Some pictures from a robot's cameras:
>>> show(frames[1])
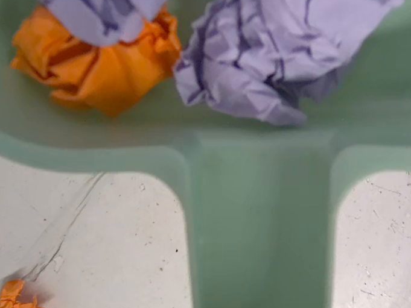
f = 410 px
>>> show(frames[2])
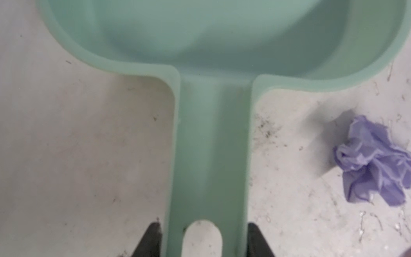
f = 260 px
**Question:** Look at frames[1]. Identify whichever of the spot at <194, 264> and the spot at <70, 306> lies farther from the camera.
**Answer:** It would be the spot at <70, 306>.

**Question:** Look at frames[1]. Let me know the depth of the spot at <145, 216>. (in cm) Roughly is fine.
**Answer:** The spot at <145, 216> sits about 31 cm away.

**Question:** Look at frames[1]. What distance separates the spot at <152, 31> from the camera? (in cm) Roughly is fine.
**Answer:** Maybe 9 cm.

